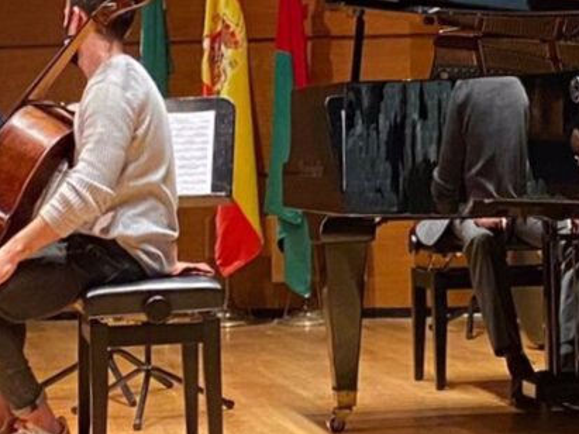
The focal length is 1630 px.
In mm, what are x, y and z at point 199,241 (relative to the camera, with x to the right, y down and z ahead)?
(-409, 111, 7517)

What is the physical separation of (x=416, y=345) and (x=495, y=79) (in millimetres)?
1766

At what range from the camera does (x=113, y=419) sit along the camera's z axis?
15.5 feet

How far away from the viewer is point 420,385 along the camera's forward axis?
518 cm

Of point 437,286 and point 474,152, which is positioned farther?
point 437,286

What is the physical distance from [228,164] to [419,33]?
2.88 m

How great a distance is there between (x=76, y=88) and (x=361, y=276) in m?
3.67

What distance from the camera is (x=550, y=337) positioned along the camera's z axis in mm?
4611

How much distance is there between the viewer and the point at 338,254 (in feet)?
13.9

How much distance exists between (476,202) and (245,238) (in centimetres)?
336

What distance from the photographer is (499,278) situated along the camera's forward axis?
4.70 metres

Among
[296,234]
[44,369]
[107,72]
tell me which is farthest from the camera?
[296,234]

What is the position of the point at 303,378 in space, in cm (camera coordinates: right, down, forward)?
(5, 54, 553)

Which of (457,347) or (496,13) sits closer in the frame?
(496,13)

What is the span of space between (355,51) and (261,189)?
11.2 feet

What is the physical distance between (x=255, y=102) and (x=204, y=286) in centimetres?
380

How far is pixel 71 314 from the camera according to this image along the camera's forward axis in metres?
7.78

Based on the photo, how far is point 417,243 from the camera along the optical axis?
16.8 ft

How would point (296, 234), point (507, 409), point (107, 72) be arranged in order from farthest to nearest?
point (296, 234), point (507, 409), point (107, 72)

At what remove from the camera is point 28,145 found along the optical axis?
3.78m

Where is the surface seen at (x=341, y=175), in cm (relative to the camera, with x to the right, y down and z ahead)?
(13, -10, 401)

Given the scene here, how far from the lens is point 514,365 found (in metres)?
4.75
